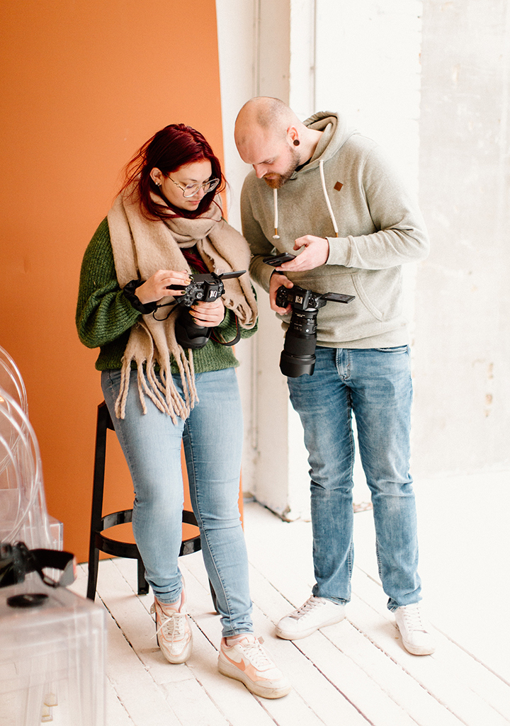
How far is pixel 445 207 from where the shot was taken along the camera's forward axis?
3.29 m

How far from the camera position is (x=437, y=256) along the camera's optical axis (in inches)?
131

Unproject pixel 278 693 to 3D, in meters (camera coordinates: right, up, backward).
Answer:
(0.06, -0.82, -1.66)

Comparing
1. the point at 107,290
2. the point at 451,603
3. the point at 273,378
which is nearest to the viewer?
the point at 107,290

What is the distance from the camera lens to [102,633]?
1103 mm

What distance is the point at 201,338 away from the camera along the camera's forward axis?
5.58ft

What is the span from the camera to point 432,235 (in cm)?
329

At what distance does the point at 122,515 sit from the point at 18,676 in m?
0.93

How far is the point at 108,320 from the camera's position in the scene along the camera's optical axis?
1.64 m

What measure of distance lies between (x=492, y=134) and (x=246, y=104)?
6.63 ft

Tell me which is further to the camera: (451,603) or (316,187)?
(451,603)

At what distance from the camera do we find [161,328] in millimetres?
1697

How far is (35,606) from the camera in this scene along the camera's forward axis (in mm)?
1102

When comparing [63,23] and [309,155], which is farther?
[63,23]

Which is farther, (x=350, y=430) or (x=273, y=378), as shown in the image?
(x=273, y=378)

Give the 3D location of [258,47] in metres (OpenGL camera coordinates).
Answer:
(0.02, 1.30, -2.77)

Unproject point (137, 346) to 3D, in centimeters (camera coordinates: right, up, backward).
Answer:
(-29, 4, -168)

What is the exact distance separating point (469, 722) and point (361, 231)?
123cm

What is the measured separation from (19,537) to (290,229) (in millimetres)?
1045

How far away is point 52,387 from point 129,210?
86 cm

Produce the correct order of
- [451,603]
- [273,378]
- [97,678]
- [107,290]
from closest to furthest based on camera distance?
[97,678], [107,290], [451,603], [273,378]

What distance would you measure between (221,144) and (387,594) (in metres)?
1.62

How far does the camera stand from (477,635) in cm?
196
